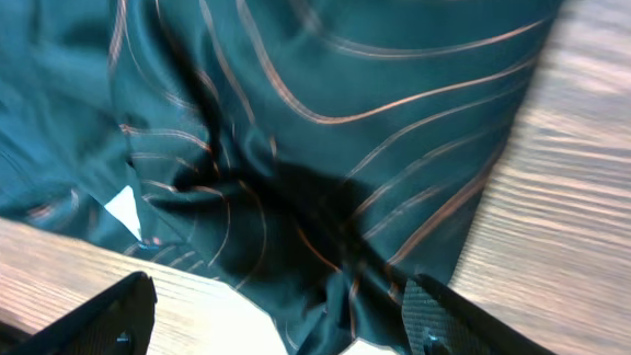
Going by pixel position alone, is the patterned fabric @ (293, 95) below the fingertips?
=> No.
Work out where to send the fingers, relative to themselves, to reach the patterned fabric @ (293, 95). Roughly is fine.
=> To touch the patterned fabric @ (293, 95), the robot must shift its gripper 0.01 metres right, 0.03 metres up and 0.08 metres forward.
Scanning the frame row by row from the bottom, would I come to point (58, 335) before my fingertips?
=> Yes.
